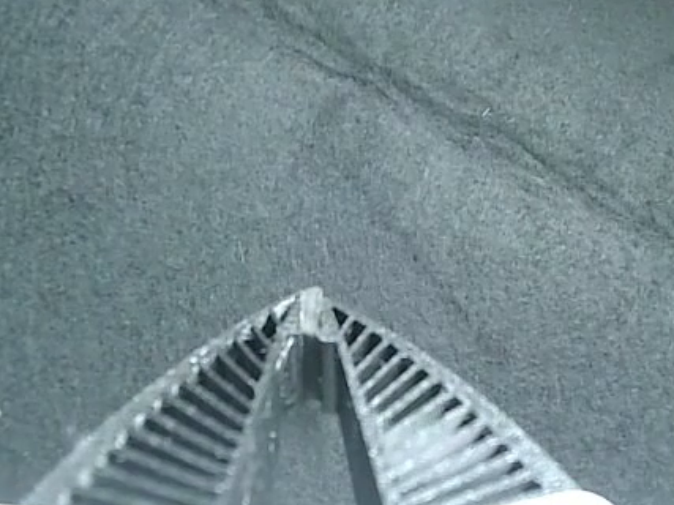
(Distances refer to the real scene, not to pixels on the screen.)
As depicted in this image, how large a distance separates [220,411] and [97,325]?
0.08m

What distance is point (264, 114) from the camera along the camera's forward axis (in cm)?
19.2

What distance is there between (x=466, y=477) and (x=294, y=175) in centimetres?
11.3

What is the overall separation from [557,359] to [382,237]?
0.05m

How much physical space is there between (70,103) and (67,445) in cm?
8.4

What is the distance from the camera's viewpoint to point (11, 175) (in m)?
0.18

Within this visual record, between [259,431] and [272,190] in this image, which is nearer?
[259,431]

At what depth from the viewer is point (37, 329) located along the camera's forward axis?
0.544ft

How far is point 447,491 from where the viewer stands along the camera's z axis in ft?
0.28

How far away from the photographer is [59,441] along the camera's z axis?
0.16 meters

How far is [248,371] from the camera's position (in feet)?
0.37

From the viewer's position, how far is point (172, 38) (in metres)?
0.20

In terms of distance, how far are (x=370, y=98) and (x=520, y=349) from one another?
79mm

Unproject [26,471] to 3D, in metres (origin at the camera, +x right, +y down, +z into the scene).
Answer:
(-0.064, 0.045, 0.156)

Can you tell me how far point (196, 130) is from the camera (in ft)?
0.61

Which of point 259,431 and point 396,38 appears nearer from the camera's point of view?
point 259,431

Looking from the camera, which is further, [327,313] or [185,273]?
[185,273]

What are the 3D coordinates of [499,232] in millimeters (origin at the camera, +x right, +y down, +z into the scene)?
(43, -5, 189)

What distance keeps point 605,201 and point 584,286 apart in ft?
0.09

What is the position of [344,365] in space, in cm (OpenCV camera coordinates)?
(0.1, 1.7, 11.2)

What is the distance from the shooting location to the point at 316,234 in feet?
0.60
